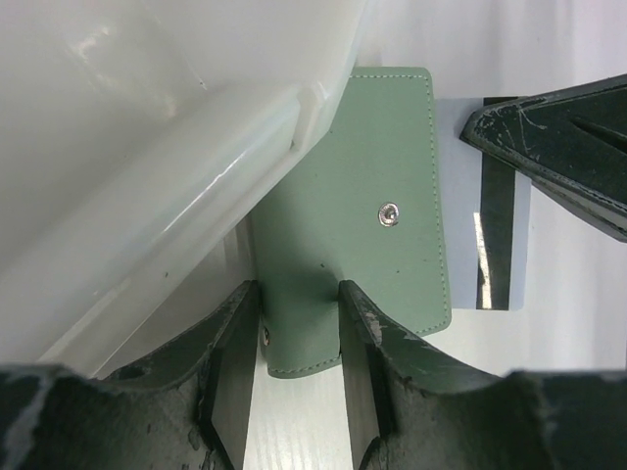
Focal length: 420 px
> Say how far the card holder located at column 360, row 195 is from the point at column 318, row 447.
11.1 cm
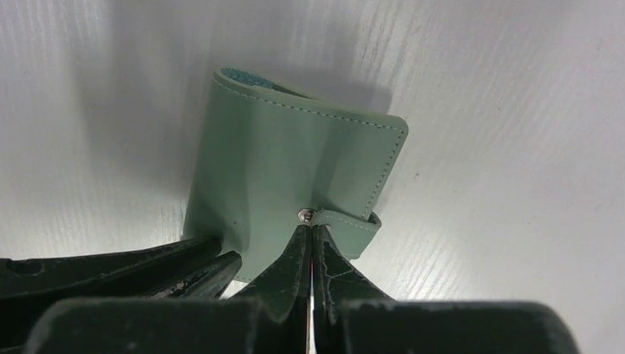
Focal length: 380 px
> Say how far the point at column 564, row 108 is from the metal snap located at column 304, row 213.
11.7 cm
